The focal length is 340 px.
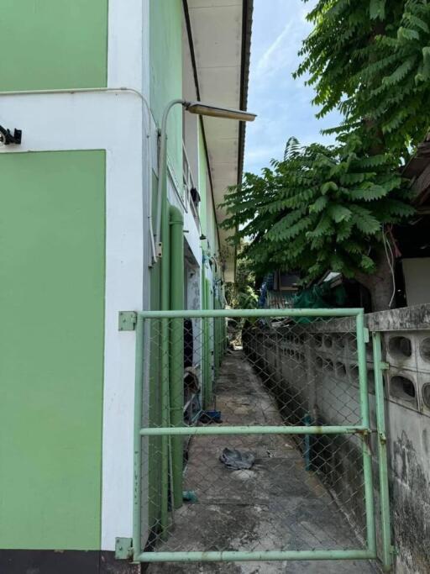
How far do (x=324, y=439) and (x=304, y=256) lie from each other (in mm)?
1952

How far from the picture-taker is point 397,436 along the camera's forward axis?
201 cm

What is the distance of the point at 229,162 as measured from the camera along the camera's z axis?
936 centimetres

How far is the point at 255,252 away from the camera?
3543 millimetres

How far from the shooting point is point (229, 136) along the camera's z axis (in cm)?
801

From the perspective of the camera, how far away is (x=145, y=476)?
224cm

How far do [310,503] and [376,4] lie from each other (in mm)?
4374

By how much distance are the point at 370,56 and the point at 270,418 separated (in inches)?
202

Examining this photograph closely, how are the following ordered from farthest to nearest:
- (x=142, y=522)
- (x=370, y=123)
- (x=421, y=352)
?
1. (x=370, y=123)
2. (x=142, y=522)
3. (x=421, y=352)

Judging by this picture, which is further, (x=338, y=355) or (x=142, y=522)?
(x=338, y=355)

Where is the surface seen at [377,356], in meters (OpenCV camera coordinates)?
(1.02, 0.44, 2.13)

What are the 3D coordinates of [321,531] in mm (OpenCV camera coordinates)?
(804, 1850, 2561)

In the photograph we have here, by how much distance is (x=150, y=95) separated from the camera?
265 cm

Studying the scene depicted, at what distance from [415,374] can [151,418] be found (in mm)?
1723

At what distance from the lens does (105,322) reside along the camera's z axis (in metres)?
2.22

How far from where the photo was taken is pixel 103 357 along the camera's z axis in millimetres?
2197

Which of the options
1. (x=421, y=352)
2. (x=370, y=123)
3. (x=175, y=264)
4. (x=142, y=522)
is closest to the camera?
(x=421, y=352)

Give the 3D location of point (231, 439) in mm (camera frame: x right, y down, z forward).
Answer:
(227, 2120, 4691)

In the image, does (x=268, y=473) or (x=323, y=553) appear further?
(x=268, y=473)

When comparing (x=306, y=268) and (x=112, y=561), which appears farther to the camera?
(x=306, y=268)

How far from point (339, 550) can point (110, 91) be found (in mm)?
3266

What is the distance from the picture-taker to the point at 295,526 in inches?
103

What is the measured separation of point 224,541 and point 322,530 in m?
0.76
